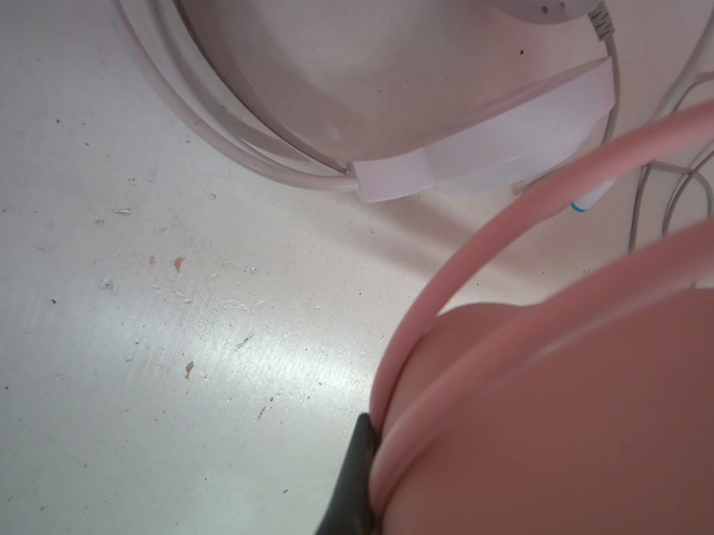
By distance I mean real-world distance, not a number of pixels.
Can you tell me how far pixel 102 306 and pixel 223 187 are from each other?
0.09 metres

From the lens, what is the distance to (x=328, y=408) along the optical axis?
233 millimetres

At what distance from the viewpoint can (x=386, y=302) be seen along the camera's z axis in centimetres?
22.3

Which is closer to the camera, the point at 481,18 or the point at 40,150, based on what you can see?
the point at 40,150

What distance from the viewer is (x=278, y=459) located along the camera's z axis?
0.764ft

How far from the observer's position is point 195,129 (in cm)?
15.4

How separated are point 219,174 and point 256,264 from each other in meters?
0.05

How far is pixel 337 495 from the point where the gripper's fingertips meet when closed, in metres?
0.03

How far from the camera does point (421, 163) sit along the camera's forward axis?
5.46 inches

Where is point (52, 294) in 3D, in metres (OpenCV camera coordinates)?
(-0.156, 0.013, 0.167)

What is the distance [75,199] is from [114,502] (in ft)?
0.59

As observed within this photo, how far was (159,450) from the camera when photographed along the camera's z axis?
205 mm

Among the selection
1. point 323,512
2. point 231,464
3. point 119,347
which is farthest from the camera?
point 323,512

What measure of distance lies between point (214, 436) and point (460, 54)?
290 mm

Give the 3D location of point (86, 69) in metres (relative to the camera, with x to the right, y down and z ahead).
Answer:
(-0.124, -0.085, 0.146)

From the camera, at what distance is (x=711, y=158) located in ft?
0.92

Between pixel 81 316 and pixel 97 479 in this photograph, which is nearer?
pixel 81 316

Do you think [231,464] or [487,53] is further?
[231,464]

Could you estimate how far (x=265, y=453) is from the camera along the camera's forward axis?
228mm

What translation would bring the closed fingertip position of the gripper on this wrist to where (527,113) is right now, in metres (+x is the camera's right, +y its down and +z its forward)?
(0.059, -0.104, 0.014)

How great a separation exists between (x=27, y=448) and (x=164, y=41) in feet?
0.72

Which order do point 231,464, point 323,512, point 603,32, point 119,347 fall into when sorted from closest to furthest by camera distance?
point 603,32 < point 119,347 < point 231,464 < point 323,512

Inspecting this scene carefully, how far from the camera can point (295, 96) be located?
6.73 inches

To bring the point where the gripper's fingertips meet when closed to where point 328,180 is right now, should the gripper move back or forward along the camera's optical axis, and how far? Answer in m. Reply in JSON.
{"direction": "forward", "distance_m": 0.048}

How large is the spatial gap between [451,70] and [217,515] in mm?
336

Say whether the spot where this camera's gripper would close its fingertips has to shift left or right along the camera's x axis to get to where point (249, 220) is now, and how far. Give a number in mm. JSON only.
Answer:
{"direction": "left", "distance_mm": 69}

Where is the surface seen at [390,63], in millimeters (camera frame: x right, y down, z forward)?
(21, -116, 179)
